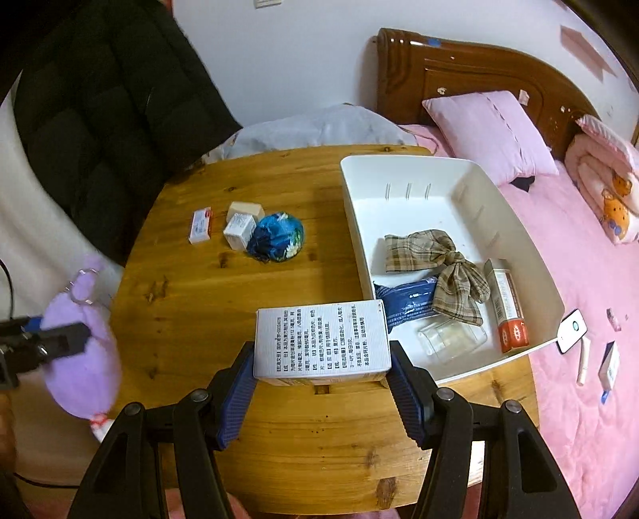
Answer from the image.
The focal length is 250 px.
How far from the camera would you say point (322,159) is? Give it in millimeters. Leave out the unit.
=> 459
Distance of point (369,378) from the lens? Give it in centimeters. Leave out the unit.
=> 10.6
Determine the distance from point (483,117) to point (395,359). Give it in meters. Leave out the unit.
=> 0.763
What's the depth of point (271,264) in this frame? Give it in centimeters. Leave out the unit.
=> 31.9
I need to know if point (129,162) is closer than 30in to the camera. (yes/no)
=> Yes
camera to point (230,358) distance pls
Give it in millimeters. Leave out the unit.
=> 257
